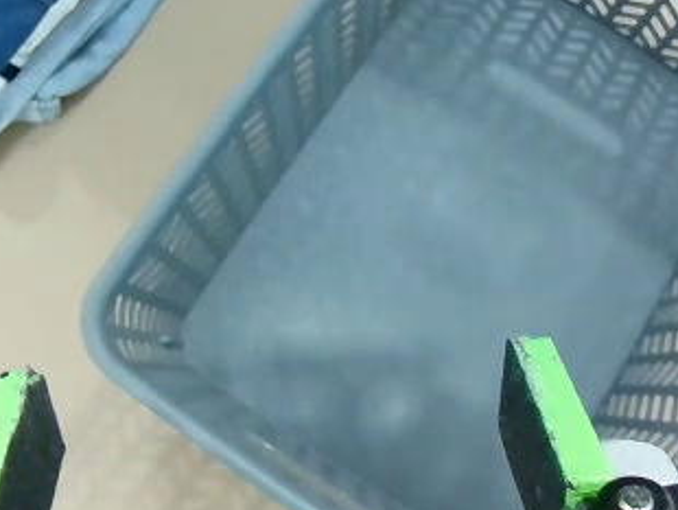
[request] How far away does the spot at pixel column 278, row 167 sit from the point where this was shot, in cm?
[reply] 38.4
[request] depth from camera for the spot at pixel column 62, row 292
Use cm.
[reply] 39.5
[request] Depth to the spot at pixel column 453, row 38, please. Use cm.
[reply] 41.8
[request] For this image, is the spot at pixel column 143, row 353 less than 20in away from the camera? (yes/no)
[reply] yes
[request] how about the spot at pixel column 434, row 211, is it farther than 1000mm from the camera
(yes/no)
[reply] no
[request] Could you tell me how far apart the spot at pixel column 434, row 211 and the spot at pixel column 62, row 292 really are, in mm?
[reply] 196
